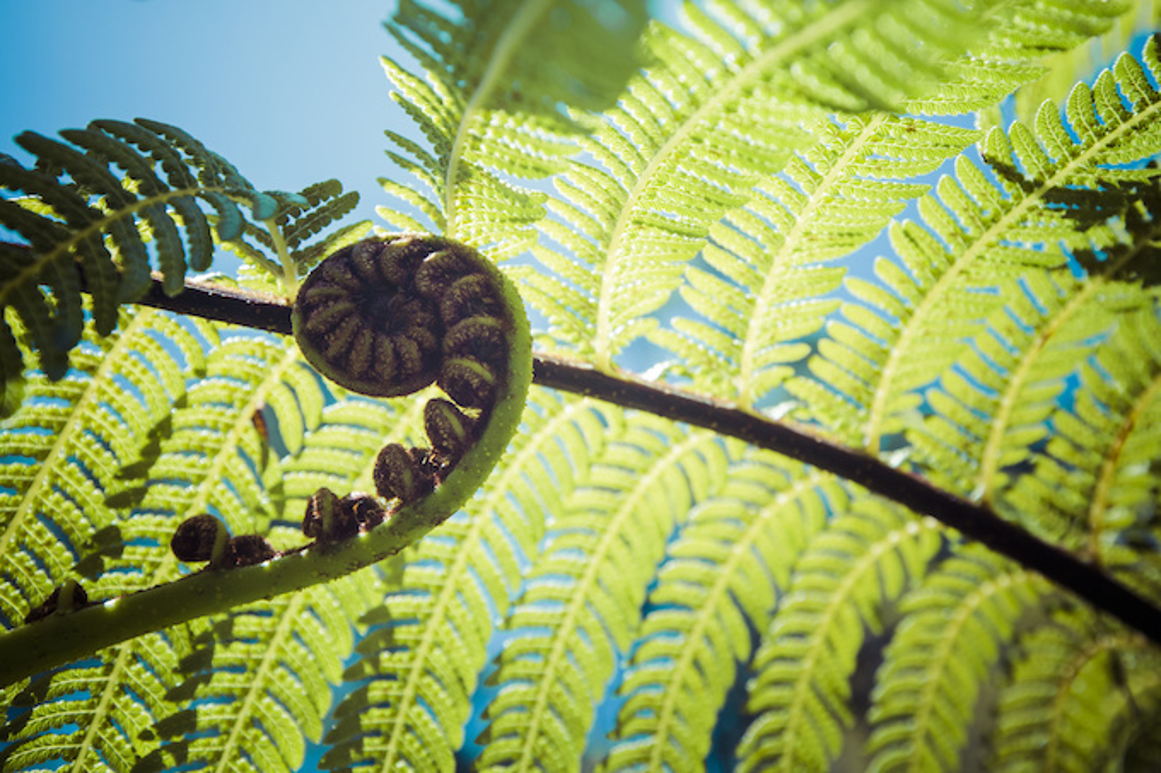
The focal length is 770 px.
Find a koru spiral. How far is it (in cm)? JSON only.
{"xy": [407, 354], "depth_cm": 15.5}
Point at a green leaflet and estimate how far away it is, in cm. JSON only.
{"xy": [591, 589], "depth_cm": 23.5}
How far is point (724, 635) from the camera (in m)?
0.247
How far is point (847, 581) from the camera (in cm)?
25.9
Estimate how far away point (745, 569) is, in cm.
24.8
